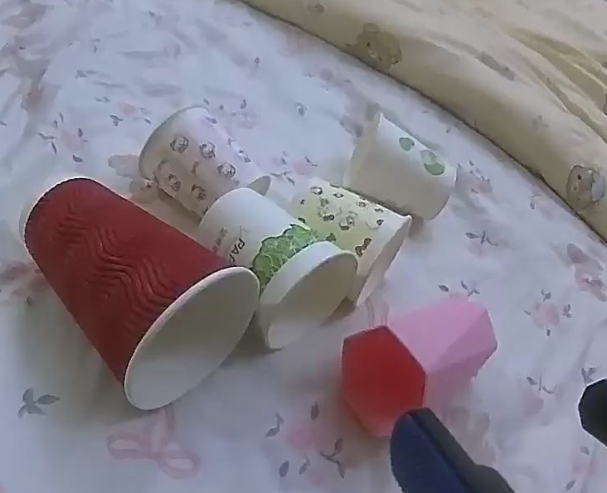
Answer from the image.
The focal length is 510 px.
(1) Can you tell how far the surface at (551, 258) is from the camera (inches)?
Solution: 18.0 inches or so.
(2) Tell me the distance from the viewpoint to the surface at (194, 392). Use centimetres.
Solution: I'd say 27.0 centimetres.
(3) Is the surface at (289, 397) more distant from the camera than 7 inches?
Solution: Yes
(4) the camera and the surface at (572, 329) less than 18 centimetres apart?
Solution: No
